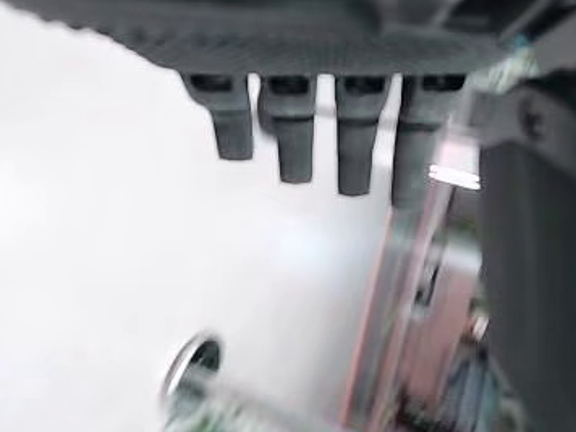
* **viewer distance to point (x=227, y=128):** 141 millimetres
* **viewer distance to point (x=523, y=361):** 91 millimetres
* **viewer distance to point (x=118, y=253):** 1093 millimetres
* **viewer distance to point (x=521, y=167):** 77 millimetres
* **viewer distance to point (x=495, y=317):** 99 millimetres
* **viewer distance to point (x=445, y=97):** 106 millimetres
